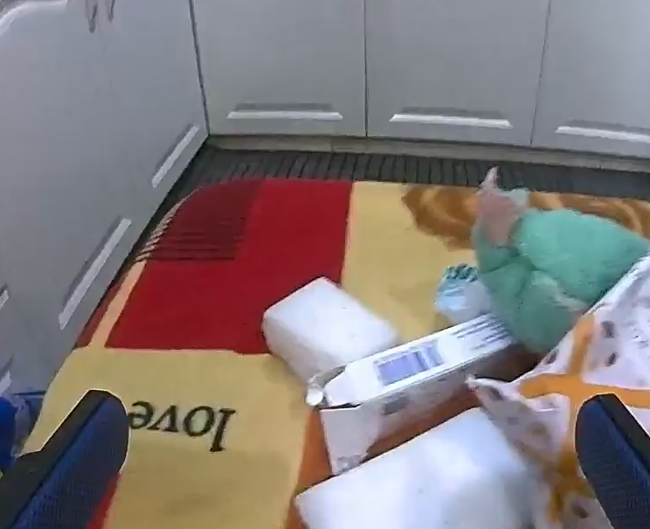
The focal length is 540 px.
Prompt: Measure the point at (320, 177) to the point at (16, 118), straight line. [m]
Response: approx 0.855 metres

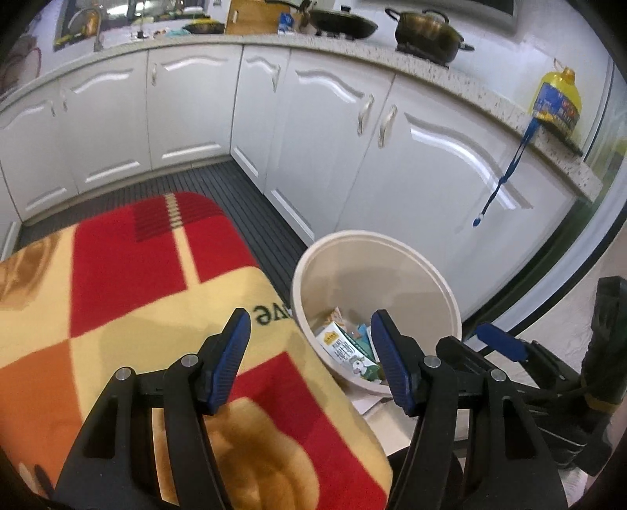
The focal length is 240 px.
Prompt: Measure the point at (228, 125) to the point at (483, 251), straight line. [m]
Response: approx 1.303 metres

